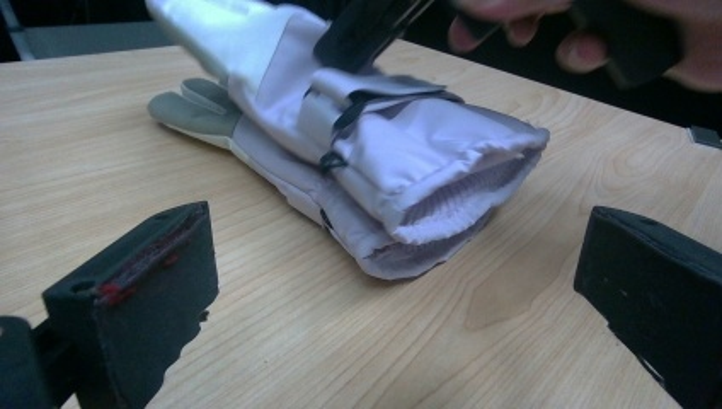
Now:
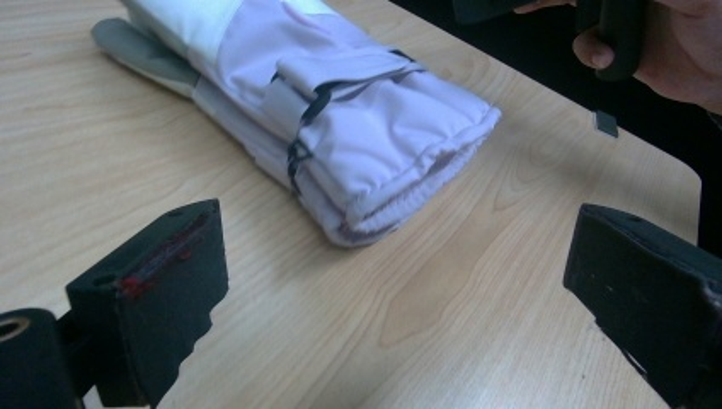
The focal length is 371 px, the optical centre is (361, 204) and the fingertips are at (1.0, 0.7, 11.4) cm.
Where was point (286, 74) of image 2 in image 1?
[320, 86]
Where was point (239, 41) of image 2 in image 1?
[281, 71]
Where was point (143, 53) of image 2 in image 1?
[188, 114]
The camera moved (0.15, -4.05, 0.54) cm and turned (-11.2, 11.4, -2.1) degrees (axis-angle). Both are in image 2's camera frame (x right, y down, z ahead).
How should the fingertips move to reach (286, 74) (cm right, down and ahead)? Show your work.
Same point in image 1: (320, 86)
Lens distortion: small
With the camera's turn undone = (320, 86) rotated by (11.2, -11.4, 2.1) degrees = (241, -11)
Disparity in y = -11 − 74 = -85 px
Pixels from centre = -11 − 204 = -215 px
Depth = (focal length × move down − pixels from centre × move ahead) / disparity = (371 × (-4.05) − (-215) × 0.54) / (-85) = (-1502.55 − (-116.1)) / (-85) = -1386.45 / (-85) = 16.3 cm
Right of the camera = (x − centre x) × depth / focal length = (286 − 361) × 16.3 / 371 = -3.3 cm
Down from the camera = (y − centre y) × depth / focal length = (74 − 204) × 16.3 / 371 = -5.7 cm
From the fingertips = (right, down, depth) − fingertips = (-3.3, -5.7, 16.3) − (1.0, 0.7, 11.4) = (-4.3, -6.4, 4.9) cm
Is that point where the fingertips would close? no
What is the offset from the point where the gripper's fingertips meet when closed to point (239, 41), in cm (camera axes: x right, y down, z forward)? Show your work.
Same point in image 1: (281, 71)
Lens distortion: small
With the camera's turn undone = (281, 71) rotated by (11.2, -11.4, 2.1) degrees = (193, -37)
Disparity in y = -37 − 41 = -78 px
Pixels from centre = -37 − 204 = -241 px
Depth = (focal length × move down − pixels from centre × move ahead) / disparity = (371 × (-4.05) − (-241) × 0.54) / (-78) = (-1502.55 − (-130.14)) / (-78) = -1372.41 / (-78) = 17.6 cm
Right of the camera = (x − centre x) × depth / focal length = (239 − 361) × 17.6 / 371 = -5.8 cm
Down from the camera = (y − centre y) × depth / focal length = (41 − 204) × 17.6 / 371 = -7.7 cm
From the fingertips = (right, down, depth) − fingertips = (-5.8, -7.7, 17.6) − (1.0, 0.7, 11.4) = (-6.8, -8.4, 6.2) cm
Is that point where the fingertips would close? no
